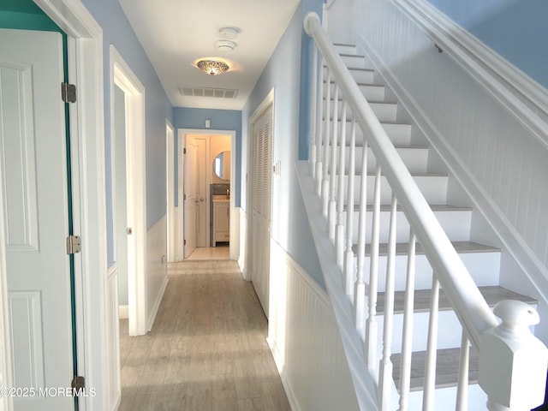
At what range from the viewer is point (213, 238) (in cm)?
655

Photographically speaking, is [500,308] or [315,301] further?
[315,301]

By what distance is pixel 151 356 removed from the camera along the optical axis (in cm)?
263

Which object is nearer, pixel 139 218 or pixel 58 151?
pixel 58 151

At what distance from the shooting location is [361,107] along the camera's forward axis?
116 cm

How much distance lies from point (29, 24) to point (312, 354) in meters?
2.17

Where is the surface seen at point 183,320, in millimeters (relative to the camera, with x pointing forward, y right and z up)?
(3273, -874, -1115)

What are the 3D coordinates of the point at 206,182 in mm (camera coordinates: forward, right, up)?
(6648, -1321, 446)

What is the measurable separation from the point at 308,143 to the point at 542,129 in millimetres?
1058

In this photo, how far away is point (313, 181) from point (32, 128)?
1.37 meters

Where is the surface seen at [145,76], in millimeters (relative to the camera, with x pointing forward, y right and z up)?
(2980, -1128, 1135)

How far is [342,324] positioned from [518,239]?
0.87 metres

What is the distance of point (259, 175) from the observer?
3.88 meters

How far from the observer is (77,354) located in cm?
174

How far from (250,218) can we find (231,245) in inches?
50.8

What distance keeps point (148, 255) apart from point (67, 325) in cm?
146

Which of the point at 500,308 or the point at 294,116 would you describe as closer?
the point at 500,308

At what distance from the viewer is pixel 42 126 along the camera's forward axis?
1.60 metres

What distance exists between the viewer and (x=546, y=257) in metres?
1.31

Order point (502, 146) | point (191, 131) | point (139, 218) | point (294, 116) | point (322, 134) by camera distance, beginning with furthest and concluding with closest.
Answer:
point (191, 131), point (139, 218), point (294, 116), point (322, 134), point (502, 146)

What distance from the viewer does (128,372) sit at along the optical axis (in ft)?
7.93

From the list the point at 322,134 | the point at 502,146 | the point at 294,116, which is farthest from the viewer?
the point at 294,116

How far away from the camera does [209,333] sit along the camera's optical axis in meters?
3.02
